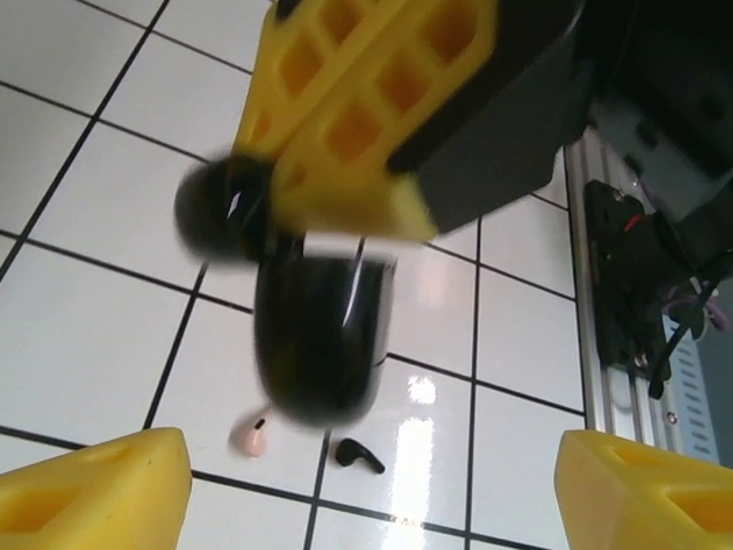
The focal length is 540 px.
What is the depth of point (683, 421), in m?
0.447
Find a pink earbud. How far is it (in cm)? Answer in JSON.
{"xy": [249, 437], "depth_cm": 29.8}
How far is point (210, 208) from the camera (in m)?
0.088
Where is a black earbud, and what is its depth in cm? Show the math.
Position in the image: (358, 452)
Opposite edges: (334, 449), (379, 460)
Apparent span = √((379 − 334)² + (460 − 449)²) = 46 px
Real span ≈ 2.8 cm
Distance from the camera = focal length × real span ÷ apparent span = 540 × 2.8 ÷ 46 = 32.9 cm
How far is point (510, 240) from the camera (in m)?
0.464
